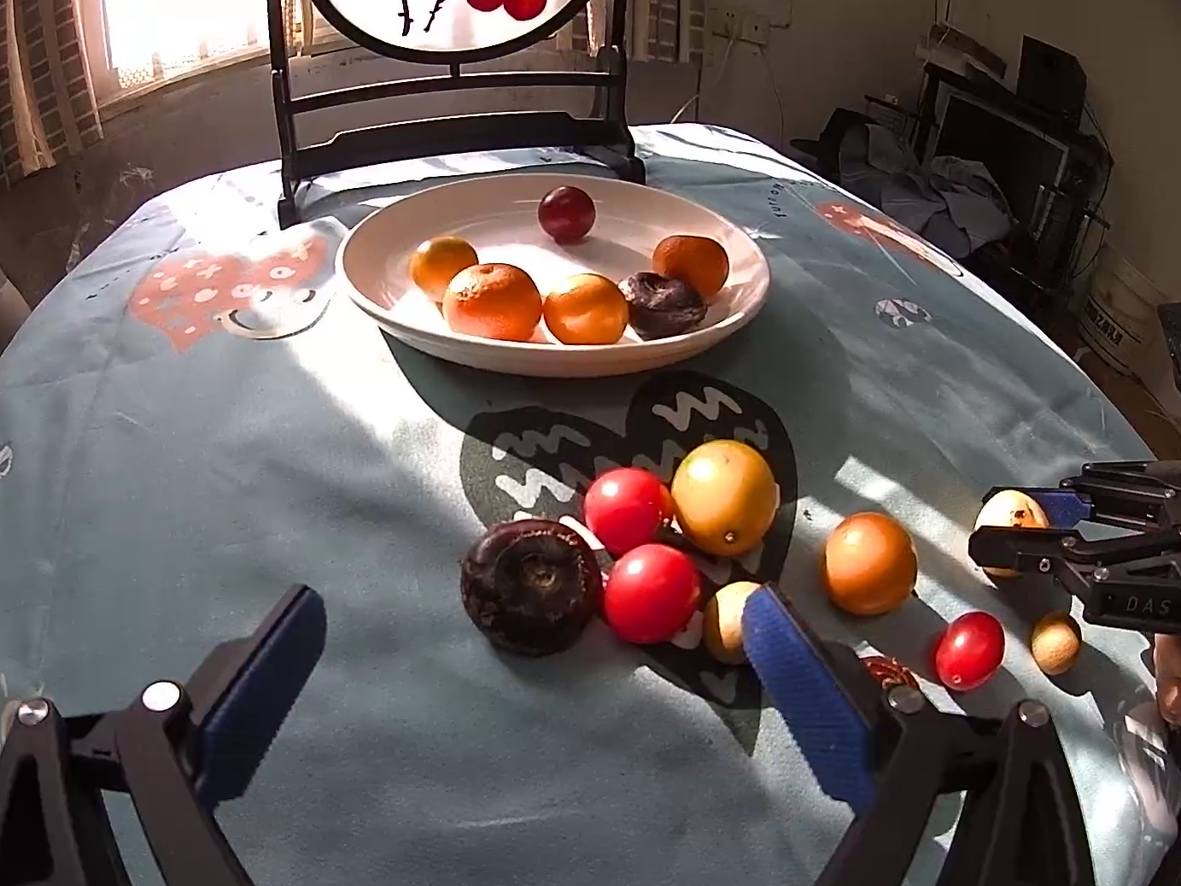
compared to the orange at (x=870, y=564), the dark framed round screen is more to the left in this shot.
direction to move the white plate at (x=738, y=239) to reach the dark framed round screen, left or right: left
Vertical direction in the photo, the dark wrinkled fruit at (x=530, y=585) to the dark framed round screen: up.
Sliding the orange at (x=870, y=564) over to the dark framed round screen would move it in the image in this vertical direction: up.
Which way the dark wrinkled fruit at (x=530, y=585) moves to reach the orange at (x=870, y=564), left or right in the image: right.
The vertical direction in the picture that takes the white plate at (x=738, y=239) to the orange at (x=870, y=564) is down.
